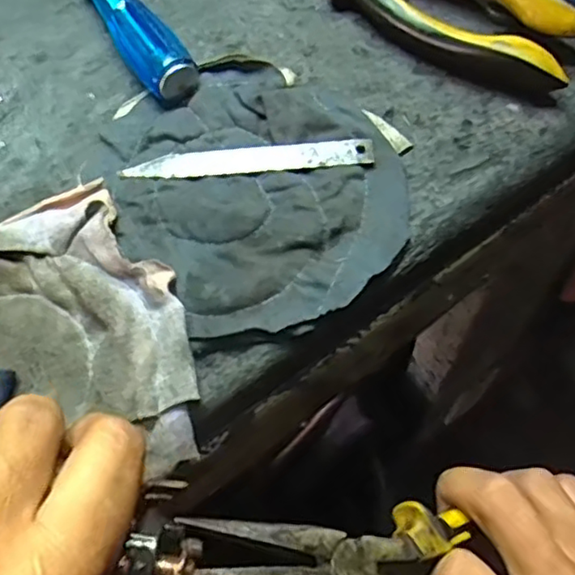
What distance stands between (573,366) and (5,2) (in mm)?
1094

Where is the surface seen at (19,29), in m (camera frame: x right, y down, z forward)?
(-0.151, -0.147, 0.359)

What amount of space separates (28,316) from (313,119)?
0.157 meters

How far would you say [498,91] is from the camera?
30.9 cm

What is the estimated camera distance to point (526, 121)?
0.303 meters

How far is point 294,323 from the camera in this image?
0.268 meters

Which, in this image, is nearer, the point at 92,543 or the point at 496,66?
the point at 92,543

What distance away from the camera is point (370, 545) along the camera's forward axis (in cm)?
25.6

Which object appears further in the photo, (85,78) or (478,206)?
(85,78)

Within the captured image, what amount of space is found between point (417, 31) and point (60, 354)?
0.231 metres

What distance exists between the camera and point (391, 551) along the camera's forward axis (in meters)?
0.258

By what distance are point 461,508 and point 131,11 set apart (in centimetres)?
29.2

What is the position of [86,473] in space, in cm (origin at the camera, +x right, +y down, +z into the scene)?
(-5.7, 5.3, 18.7)

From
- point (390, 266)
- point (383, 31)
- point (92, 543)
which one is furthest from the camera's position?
point (383, 31)

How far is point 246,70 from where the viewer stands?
326 mm

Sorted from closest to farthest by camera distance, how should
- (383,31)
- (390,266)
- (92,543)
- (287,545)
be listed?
(92,543) < (287,545) < (390,266) < (383,31)

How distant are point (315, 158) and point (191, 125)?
0.067 metres

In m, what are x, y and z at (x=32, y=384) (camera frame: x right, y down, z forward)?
(-0.104, 0.039, 0.269)

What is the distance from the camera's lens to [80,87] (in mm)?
342

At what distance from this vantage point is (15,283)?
0.963ft

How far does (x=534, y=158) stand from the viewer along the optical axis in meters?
0.298

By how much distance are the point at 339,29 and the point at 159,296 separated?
0.591 feet

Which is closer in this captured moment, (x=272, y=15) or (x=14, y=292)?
(x=14, y=292)
